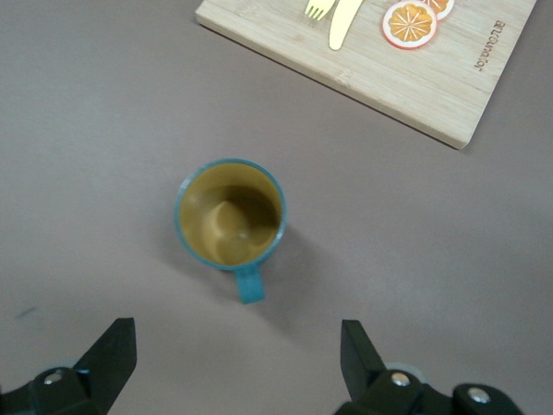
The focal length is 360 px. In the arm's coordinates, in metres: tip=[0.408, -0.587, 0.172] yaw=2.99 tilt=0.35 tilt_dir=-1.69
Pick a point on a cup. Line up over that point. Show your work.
Cup: at (231, 216)
Where the gripper would land: (253, 321)
Gap right in the picture ~ -0.020 m
Gap up in the picture ~ 0.100 m
Picture right, in the arm's axes = (cos(yaw), sin(yaw)) = (cos(2.99), sin(2.99)) = (-0.989, 0.151)
Picture up, in the arm's axes = (-sin(yaw), cos(yaw)) = (-0.151, -0.989)
Move = gap right * picture right + gap up * picture up = -0.020 * (-0.989, 0.151) + 0.100 * (-0.151, -0.989) = (0.005, -0.102) m
New position = tip + move = (0.408, -0.587) + (0.005, -0.102) = (0.413, -0.689) m
Length of the move = sqrt(0.005**2 + (-0.102)**2) = 0.102 m
Lined up before the move (within 0.02 m)? 0.102 >= 0.02, so no
